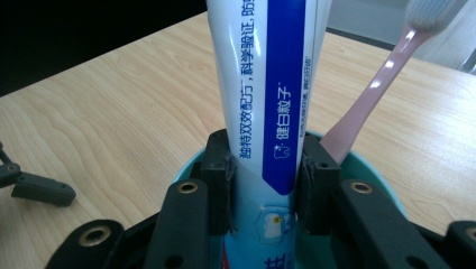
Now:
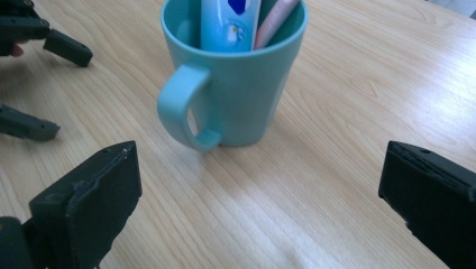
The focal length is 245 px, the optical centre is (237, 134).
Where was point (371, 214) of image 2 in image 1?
out of view
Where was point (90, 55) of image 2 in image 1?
[73, 195]
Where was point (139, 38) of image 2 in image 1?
[136, 155]
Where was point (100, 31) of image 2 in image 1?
[90, 148]
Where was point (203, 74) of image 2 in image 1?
out of view
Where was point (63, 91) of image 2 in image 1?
[34, 250]
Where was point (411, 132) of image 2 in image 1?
out of view
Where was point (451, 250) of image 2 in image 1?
on the gripper
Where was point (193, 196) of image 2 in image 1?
out of view
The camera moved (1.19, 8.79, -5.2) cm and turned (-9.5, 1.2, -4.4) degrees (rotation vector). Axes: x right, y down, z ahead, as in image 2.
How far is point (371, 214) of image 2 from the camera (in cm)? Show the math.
In image 1: out of view, so can't triangulate
Estimated depth ~ 17.5 cm
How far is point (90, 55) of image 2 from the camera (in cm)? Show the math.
In image 1: (73, 195)
Lens distortion: small
Without the rotation = (73, 195) rotated by (9.5, -1.2, 4.4) degrees = (67, 141)
Shift in y = 141 - 55 = 86 px
Pixels from centre = 141 - 134 = 7 px
Depth = (focal length * move down - pixels from centre * move ahead) / shift = (245 * 8.79 - 7 * (-5.2)) / 86 = (2153.55 - (-36.4)) / 86 = 2189.95 / 86 = 25.5 cm
